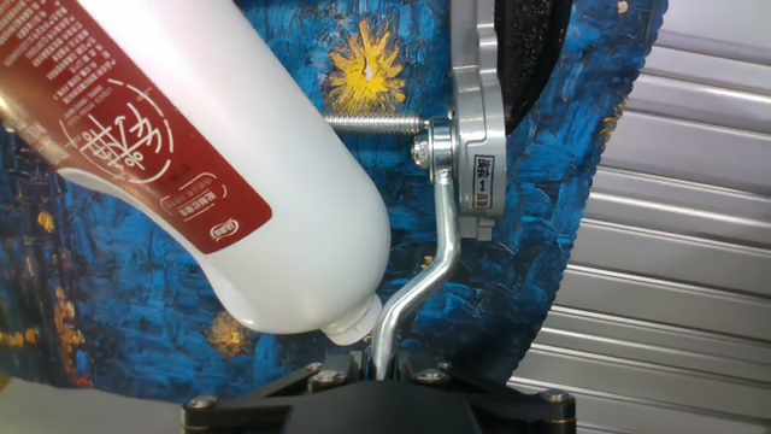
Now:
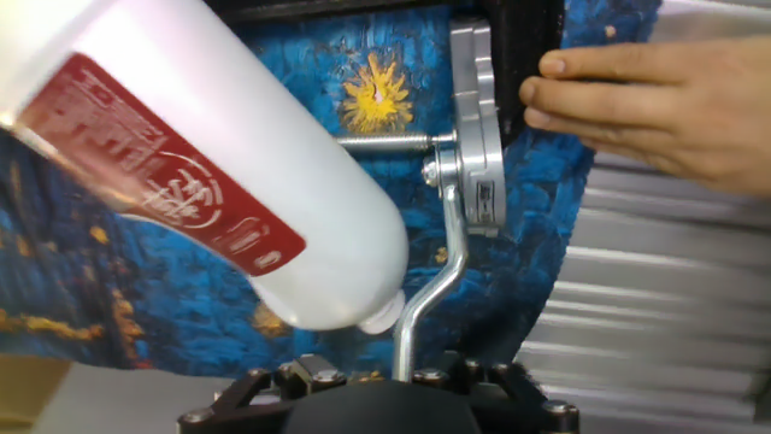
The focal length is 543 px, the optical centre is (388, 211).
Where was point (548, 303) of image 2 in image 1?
[544, 330]
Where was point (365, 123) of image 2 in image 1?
[352, 103]
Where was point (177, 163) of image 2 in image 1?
[126, 95]
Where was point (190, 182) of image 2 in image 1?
[139, 121]
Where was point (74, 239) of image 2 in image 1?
[16, 225]
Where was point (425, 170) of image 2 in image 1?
[416, 149]
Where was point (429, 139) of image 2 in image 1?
[421, 122]
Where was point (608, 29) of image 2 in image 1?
[621, 4]
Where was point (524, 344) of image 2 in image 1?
[515, 377]
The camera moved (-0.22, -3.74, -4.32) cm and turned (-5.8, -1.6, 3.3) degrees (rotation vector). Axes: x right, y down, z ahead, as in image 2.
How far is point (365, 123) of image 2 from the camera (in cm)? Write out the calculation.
Same point in image 1: (352, 103)
Lens distortion: small
Without the rotation = (352, 103) rotated by (5.8, 1.6, -3.3) degrees = (359, 47)
Parallax in y = 47 - 123 = -76 px
Pixels from centre = 47 - 211 = -164 px
Depth = (focal length * move down - pixels from centre * move ahead) / parallax = (543 * (-3.74) - (-164) * (-4.32)) / (-76) = (-2030.82 - 708.48) / (-76) = -2739.3 / (-76) = 36.0 cm
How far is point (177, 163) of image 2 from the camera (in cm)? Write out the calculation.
Same point in image 1: (126, 95)
Lens distortion: small
Without the rotation = (126, 95) rotated by (5.8, 1.6, -3.3) degrees = (130, 53)
Parallax in y = 53 - 163 = -110 px
Pixels from centre = 53 - 211 = -158 px
Depth = (focal length * move down - pixels from centre * move ahead) / parallax = (543 * (-3.74) - (-158) * (-4.32)) / (-110) = (-2030.82 - 682.56) / (-110) = -2713.38 / (-110) = 24.7 cm
